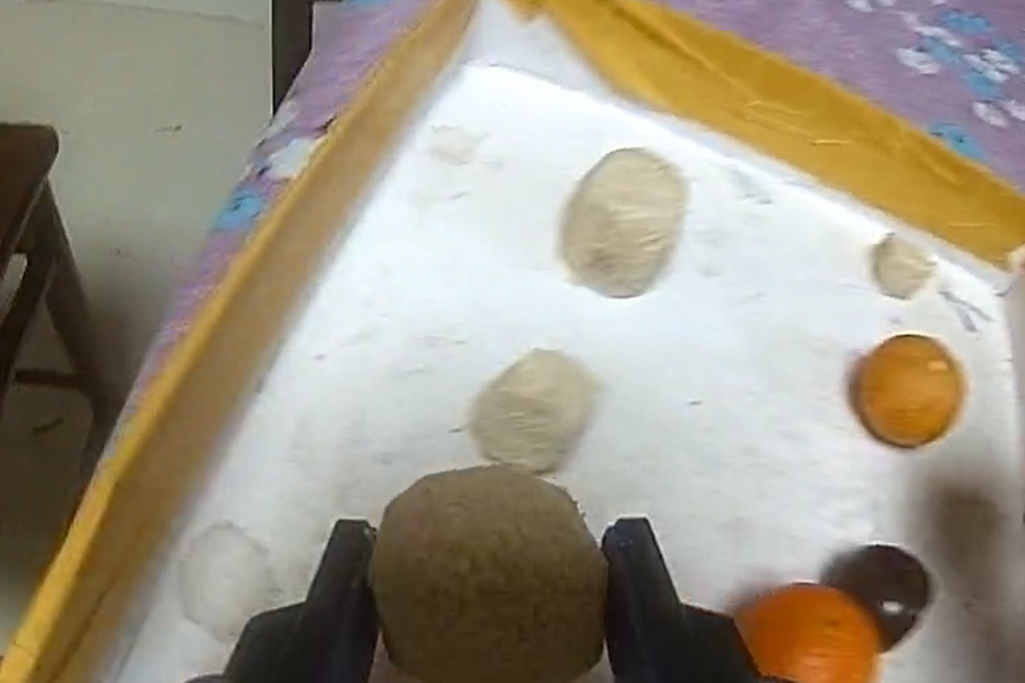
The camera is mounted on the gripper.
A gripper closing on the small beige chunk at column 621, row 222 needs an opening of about 3 cm.
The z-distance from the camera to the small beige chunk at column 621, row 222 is 20 cm.
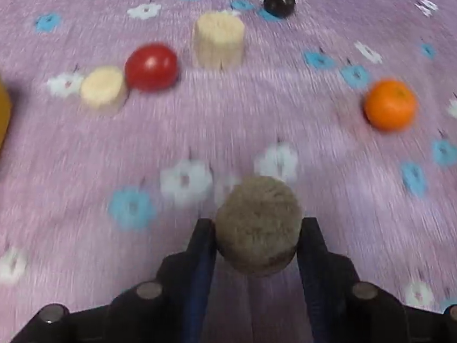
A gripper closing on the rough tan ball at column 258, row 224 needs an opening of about 3 cm.
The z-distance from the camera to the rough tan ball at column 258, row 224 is 10 cm.
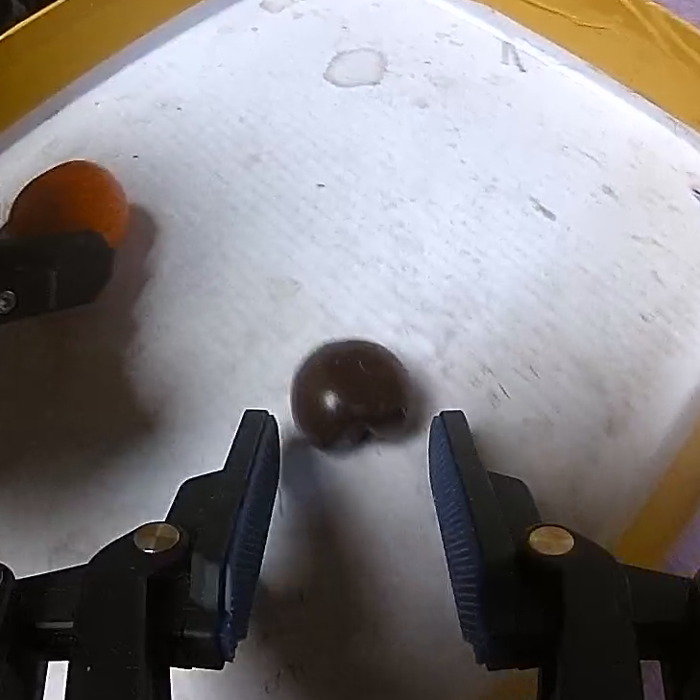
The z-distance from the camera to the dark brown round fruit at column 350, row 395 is 12 cm.
